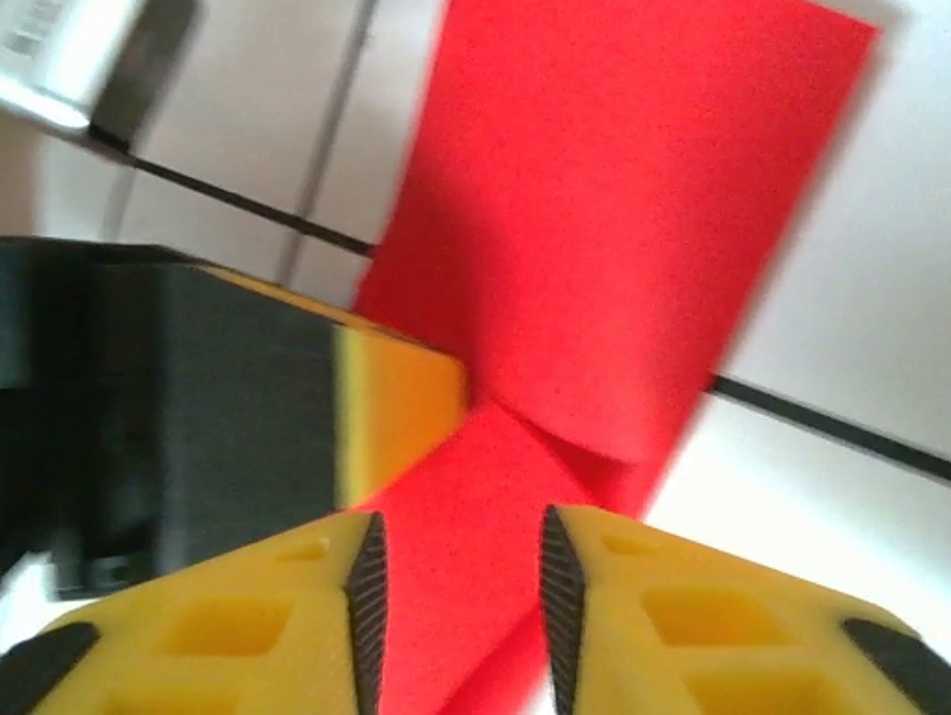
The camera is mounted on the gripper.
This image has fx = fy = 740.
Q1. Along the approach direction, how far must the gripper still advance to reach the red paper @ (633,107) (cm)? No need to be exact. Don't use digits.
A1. nine centimetres

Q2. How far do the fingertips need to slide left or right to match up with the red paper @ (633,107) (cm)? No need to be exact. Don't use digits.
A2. right four centimetres

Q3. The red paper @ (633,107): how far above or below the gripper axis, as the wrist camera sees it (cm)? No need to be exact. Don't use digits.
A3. up three centimetres

